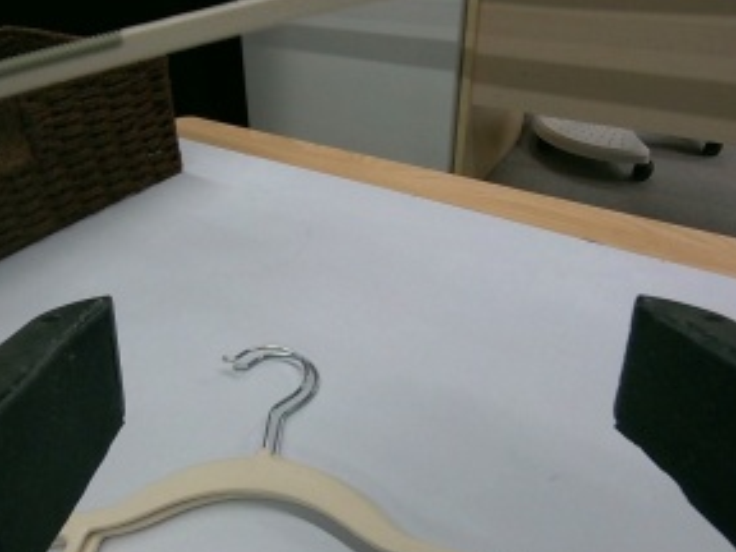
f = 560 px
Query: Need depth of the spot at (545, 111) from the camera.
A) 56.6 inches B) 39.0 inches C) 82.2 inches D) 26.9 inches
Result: A
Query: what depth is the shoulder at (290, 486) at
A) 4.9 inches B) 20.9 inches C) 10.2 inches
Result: C
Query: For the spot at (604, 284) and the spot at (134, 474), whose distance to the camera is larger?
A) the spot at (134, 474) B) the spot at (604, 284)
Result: B
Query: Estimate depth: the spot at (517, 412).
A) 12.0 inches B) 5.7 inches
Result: A
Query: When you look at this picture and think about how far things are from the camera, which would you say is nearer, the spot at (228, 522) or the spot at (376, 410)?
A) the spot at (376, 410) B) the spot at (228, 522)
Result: B
